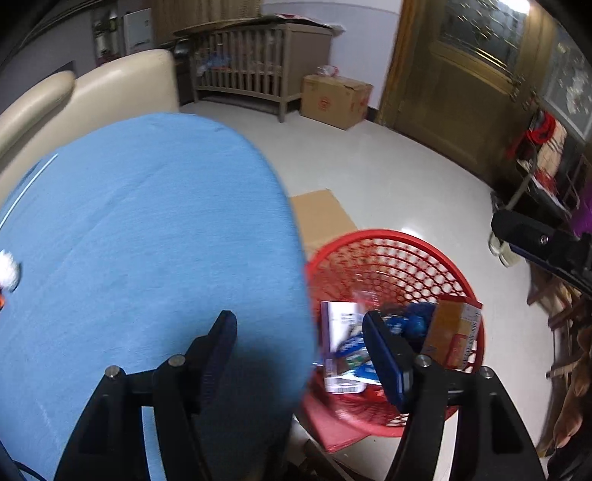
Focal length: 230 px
From the viewpoint of this photo, the spot at (x=153, y=164) is 27 centimeters away.
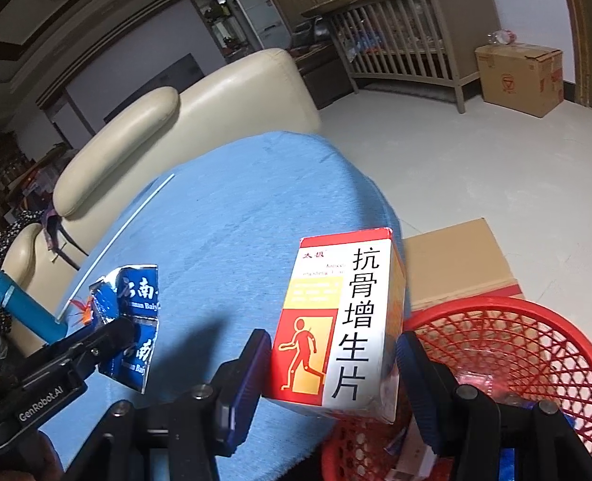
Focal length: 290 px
From the viewpoint of this photo, the spot at (x=236, y=15) is 355 centimeters away.
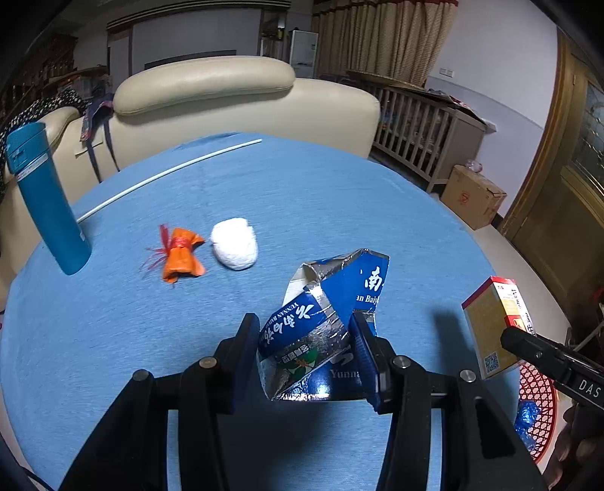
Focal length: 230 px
From the viewpoint of this photo, the spot at (x=223, y=310) is 22 centimeters away.
